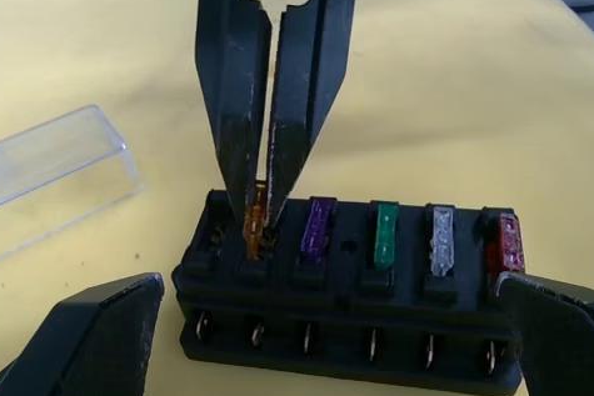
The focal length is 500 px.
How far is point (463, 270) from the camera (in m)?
0.13
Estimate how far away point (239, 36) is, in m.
0.11
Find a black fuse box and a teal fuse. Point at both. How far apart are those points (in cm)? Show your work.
Black fuse box: pixel (340, 316), depth ~ 13.5 cm
Teal fuse: pixel (388, 210), depth ~ 14.3 cm
Gap in the image plane ~ 3.3 cm
Depth gap = 14.3 - 13.5 = 0.8 cm
Distance = sqrt(gap in the image plane**2 + depth gap**2) = sqrt(3.3**2 + 0.8**2) = 3.4 cm
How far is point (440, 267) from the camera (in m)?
0.13
